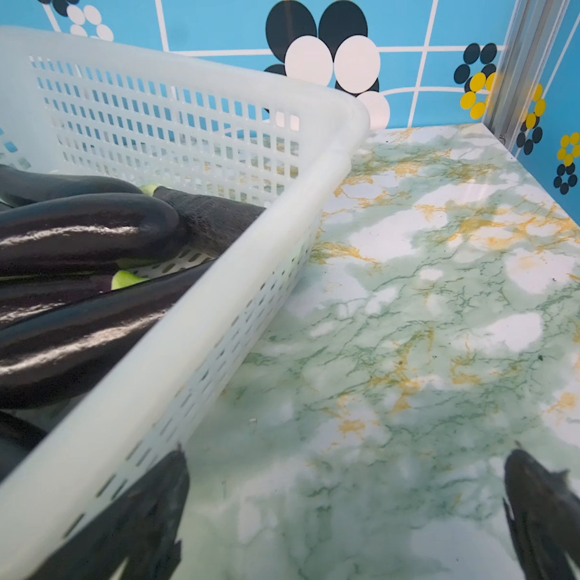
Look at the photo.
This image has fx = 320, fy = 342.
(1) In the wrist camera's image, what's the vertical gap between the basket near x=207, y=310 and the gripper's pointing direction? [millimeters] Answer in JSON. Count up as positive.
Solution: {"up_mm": 44}
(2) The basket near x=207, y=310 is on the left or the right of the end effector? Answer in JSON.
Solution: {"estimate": "left"}
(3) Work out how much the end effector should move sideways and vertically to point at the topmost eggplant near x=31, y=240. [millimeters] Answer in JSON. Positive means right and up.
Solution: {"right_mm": -155, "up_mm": 34}
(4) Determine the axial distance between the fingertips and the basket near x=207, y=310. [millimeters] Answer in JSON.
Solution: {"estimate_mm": 10}
